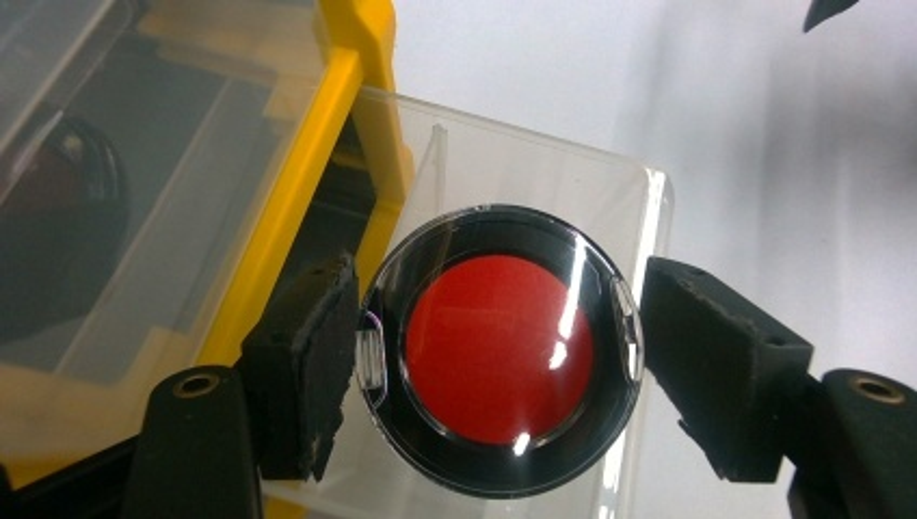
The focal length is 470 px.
1. Could you tell me the width of the red disc?
~3.3 centimetres
